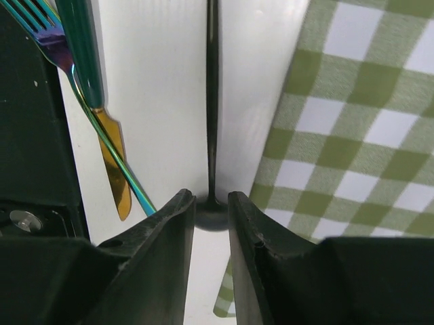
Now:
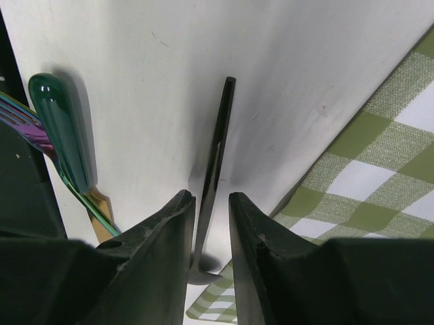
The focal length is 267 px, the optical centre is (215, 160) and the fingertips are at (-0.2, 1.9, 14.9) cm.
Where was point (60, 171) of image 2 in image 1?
[72, 82]
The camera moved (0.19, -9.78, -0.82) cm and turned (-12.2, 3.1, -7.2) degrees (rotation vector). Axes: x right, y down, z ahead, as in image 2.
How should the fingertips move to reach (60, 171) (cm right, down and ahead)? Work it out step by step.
In image 1: (72, 82)
Lens distortion: small
Corrected for the turn = (72, 82) rotated by (12.2, -3.1, 7.2) degrees = (53, -10)
Parallax in y = -10 - 171 = -181 px
Pixels from centre = -10 - 160 = -170 px
Depth = (focal length * move down - pixels from centre * move ahead) / parallax = (267 * (-9.78) - (-170) * (-0.82)) / (-181) = (-2611.26 - 139.4) / (-181) = -2750.66 / (-181) = 15.2 cm
Right of the camera = (x - centre x) * depth / focal length = (60 - 215) * 15.2 / 267 = -8.8 cm
Down from the camera = (y - centre y) * depth / focal length = (171 - 160) * 15.2 / 267 = 0.6 cm
From the fingertips = (right, down, depth) - fingertips = (-8.8, 0.6, 15.2) - (-0.2, 1.9, 14.9) = (-8.6, -1.3, 0.3) cm
Between the fingers? no
